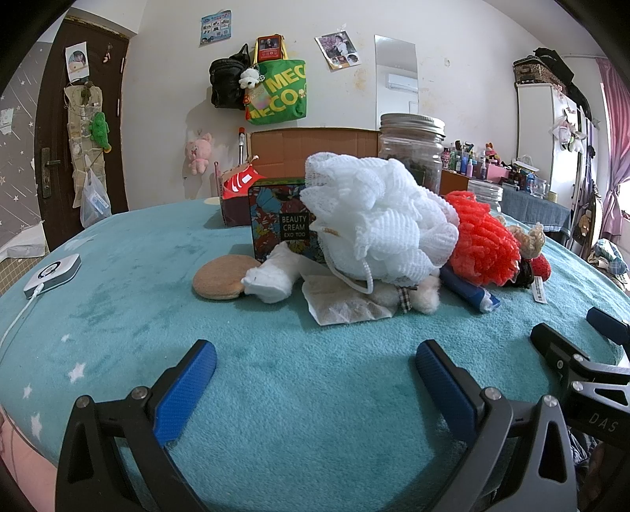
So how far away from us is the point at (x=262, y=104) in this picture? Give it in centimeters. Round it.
roughly 102 centimeters
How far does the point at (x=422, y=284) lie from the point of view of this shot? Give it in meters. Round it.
roughly 0.14 meters
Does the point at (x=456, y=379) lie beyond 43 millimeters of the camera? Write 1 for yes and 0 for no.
1
